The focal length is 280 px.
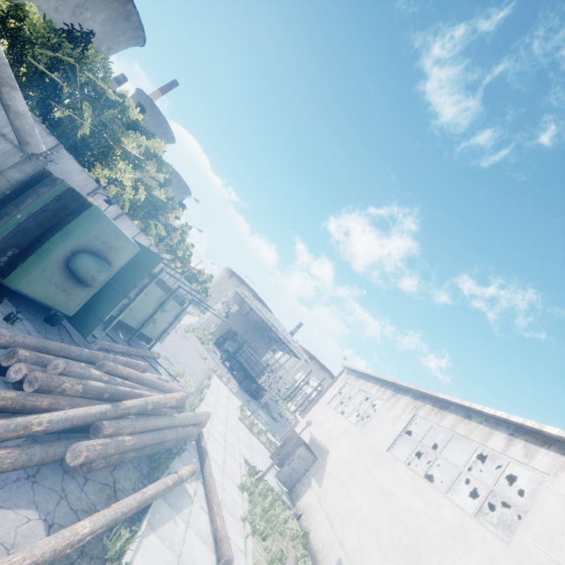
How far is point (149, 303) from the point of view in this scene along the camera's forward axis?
12.7 meters

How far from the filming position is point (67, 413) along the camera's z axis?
491 cm

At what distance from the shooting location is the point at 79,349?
6.48 metres

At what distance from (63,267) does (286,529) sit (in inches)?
444

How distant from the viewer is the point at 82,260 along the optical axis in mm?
7422

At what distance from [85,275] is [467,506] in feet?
96.7

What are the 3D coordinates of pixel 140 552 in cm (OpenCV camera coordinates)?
(-246, 466, 491)

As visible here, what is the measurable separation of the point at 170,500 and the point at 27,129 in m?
9.69

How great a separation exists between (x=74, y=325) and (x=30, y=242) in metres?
2.68

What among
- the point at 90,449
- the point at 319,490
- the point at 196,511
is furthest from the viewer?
the point at 319,490

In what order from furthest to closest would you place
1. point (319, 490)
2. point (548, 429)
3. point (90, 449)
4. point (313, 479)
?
point (313, 479) → point (319, 490) → point (548, 429) → point (90, 449)

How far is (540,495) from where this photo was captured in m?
7.17

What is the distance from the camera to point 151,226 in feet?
77.7

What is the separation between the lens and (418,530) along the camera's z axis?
8.68m

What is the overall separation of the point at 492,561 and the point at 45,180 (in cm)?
1505

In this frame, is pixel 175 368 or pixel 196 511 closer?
pixel 196 511

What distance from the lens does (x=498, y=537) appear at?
7197 millimetres

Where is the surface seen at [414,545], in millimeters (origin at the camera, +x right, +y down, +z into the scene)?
(3917, 7790, 8442)

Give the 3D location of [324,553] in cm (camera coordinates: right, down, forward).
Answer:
(154, 1003, 1054)

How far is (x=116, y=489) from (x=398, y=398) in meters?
12.9

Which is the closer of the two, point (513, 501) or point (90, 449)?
point (90, 449)

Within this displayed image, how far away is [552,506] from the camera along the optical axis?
270 inches

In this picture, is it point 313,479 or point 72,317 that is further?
point 313,479
